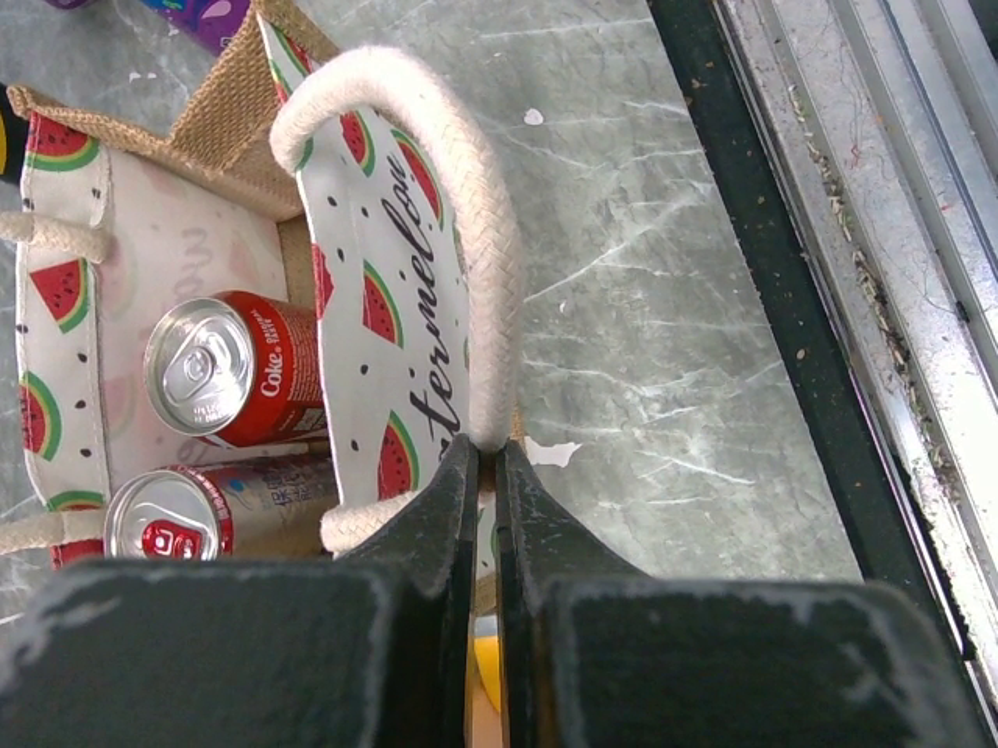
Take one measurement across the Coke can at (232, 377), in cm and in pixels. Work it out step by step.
Real size ~ 6.1 cm
Endpoints: (224, 292), (239, 445)
Apparent size = sqrt((239 - 224)**2 + (445 - 292)**2) = 154 px
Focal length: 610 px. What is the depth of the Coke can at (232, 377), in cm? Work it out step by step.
Distance from the camera = focal length * real size / apparent size = 610 * 6.1 / 154 = 24.2 cm
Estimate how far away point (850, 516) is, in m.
0.281
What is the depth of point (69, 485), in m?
0.224
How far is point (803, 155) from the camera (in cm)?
28.1
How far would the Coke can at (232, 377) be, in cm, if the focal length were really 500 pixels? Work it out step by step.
Distance from the camera = focal length * real size / apparent size = 500 * 6.1 / 154 = 19.8 cm
